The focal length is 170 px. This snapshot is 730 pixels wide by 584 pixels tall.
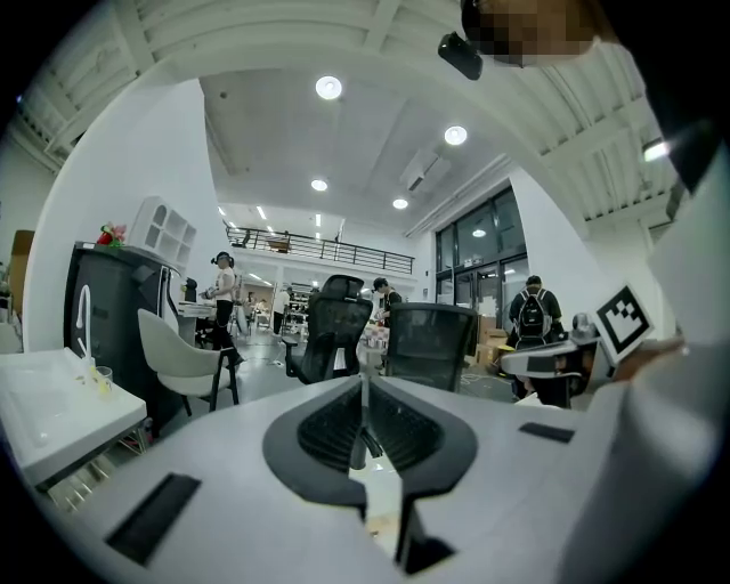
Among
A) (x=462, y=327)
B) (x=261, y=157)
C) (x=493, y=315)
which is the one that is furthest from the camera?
(x=261, y=157)

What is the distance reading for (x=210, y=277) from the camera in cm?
276.7

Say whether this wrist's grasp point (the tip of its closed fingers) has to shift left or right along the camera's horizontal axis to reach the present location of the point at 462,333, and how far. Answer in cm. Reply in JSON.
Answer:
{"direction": "right", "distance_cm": 55.0}

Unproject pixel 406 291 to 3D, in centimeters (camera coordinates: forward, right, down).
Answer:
(679.0, 176.4, -4.0)

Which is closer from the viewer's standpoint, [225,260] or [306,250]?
[225,260]

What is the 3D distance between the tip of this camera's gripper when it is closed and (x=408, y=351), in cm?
95.9

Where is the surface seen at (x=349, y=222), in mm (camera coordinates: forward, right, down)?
(6558, -522, -2770)

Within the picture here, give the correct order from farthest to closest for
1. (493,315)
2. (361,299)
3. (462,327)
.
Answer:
(493,315) > (361,299) > (462,327)

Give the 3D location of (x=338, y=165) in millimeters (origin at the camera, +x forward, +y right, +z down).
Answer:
(4844, -798, -4130)

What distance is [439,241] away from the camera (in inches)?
237.56

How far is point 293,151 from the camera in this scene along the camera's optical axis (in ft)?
13.748

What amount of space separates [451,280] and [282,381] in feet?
17.683

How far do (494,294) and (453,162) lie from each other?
3878mm

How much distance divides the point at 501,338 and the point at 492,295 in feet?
4.094

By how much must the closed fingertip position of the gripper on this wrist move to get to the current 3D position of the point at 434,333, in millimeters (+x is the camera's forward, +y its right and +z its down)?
(804, 393, 179)

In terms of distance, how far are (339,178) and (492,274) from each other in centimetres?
565.0

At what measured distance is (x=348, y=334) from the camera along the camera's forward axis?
49.90 inches

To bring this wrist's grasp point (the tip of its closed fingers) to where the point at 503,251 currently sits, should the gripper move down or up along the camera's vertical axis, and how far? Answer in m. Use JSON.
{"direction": "up", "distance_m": 1.050}

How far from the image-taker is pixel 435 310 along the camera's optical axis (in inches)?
34.57

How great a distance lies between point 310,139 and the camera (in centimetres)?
387.5

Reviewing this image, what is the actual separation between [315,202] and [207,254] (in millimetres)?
4498

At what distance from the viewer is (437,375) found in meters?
0.933

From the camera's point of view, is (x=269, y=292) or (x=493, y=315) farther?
(x=269, y=292)

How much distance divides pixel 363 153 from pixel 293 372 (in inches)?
228.16

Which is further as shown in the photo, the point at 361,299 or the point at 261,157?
the point at 261,157

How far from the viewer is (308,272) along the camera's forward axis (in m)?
5.850

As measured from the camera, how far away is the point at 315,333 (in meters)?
1.132
